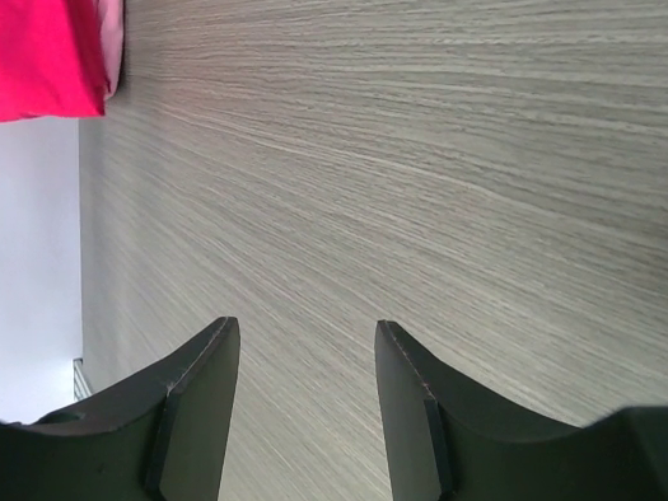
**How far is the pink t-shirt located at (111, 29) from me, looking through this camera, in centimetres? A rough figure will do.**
53 centimetres

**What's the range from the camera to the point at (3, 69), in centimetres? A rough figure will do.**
50 centimetres

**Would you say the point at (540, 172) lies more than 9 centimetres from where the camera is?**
yes

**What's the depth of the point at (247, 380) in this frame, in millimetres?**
374 millimetres

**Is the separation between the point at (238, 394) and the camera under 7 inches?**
no

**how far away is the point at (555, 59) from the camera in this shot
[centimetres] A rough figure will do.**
18 centimetres

